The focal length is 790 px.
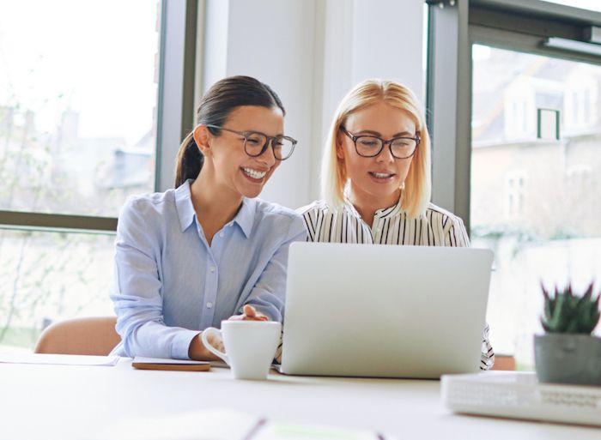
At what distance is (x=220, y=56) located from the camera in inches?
111

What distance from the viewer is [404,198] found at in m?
2.21

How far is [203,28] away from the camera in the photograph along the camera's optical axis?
2992mm

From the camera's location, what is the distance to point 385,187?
2105mm

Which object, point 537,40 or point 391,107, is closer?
point 391,107

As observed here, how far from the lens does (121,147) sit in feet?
9.94

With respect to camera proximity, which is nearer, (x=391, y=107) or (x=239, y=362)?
(x=239, y=362)

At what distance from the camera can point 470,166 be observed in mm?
3391

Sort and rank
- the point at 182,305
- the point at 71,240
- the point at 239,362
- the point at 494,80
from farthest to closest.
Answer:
the point at 494,80 > the point at 71,240 > the point at 182,305 > the point at 239,362

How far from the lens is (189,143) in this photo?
221 cm

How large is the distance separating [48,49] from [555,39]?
213 centimetres

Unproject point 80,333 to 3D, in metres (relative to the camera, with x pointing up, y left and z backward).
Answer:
(-0.29, 0.57, -2.04)

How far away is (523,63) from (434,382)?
2506 millimetres

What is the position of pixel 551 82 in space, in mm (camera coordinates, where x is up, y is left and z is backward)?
(618, -1130, -3568)

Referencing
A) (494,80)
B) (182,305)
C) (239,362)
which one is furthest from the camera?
(494,80)

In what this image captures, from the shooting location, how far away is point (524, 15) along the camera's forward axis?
11.5ft

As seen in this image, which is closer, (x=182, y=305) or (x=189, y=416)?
(x=189, y=416)

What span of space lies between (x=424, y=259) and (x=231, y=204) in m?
0.88

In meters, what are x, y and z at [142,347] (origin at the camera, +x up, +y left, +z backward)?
(-0.28, 0.34, -1.72)

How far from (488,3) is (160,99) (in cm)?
145

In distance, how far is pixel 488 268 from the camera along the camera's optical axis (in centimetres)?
130

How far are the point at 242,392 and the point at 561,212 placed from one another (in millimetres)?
2792

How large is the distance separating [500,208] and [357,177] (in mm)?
1525
